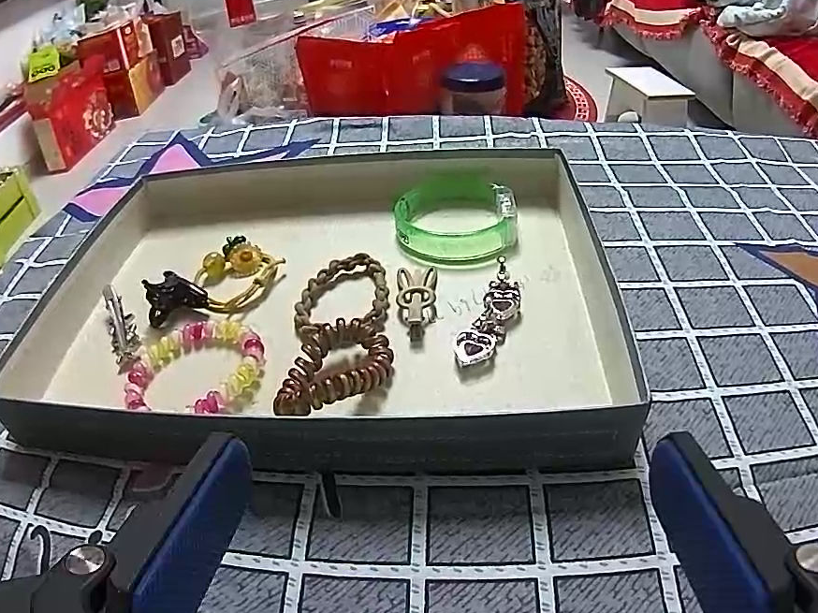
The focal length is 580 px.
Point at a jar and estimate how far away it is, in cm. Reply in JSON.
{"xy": [470, 86], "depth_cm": 74.5}
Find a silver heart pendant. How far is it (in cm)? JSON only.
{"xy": [474, 348], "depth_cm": 25.9}
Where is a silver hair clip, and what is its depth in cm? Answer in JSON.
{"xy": [122, 327], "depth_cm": 27.5}
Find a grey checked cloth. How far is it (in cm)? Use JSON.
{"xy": [533, 584], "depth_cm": 17.6}
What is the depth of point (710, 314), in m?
0.28
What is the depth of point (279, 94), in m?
0.85
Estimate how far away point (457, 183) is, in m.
0.36
